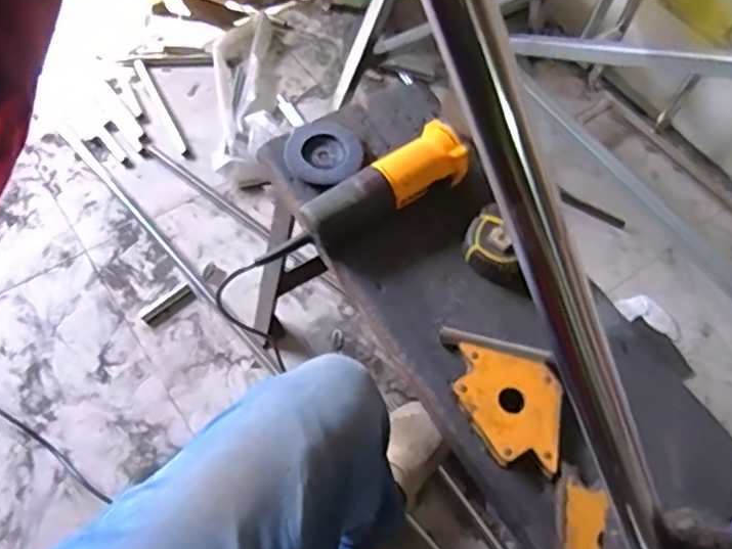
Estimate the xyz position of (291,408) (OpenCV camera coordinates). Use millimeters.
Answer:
(-61, 108, 512)

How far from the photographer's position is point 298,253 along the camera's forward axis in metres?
1.028

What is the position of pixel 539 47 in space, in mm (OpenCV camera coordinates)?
(282, -372, 1039)

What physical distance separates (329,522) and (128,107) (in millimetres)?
1029

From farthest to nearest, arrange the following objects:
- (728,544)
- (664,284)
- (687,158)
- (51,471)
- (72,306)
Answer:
(687,158)
(664,284)
(72,306)
(51,471)
(728,544)

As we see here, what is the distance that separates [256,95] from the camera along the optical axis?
1.303m

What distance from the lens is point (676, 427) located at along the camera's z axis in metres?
0.658

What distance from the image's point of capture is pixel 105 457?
96.7cm

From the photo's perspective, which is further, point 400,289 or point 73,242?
point 73,242

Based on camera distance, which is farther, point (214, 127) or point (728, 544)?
point (214, 127)

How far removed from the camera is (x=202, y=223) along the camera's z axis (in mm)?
1181

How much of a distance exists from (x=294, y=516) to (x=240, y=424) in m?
0.083

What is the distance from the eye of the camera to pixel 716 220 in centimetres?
130.0

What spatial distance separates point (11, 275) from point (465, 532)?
33.72 inches

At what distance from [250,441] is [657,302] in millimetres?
935

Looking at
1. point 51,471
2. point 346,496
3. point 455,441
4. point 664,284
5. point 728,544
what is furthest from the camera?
point 664,284

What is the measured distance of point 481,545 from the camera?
952 mm

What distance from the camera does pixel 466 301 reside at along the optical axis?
0.712m

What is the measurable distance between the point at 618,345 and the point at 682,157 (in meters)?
0.813

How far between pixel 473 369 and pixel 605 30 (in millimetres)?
876

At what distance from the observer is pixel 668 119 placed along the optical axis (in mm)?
1281

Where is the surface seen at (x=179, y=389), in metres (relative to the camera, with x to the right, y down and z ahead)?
(-0.304, 0.187, 1.026)

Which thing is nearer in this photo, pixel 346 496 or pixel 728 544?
pixel 728 544
